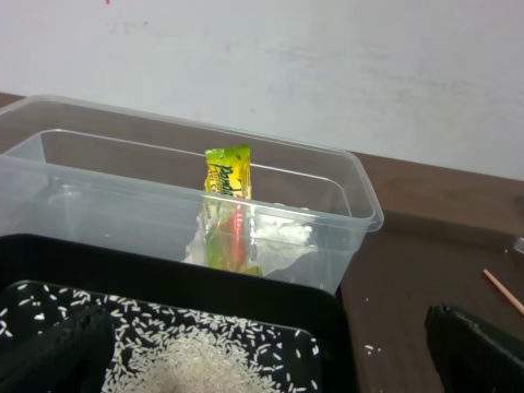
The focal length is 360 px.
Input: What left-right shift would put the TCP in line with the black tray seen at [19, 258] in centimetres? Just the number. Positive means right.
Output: -18.6
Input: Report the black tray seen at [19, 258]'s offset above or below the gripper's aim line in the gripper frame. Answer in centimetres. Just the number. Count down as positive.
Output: 8.5
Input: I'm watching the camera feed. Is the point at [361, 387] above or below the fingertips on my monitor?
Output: below
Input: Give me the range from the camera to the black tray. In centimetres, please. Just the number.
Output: 26.3
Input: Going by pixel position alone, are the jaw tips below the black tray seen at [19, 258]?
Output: yes
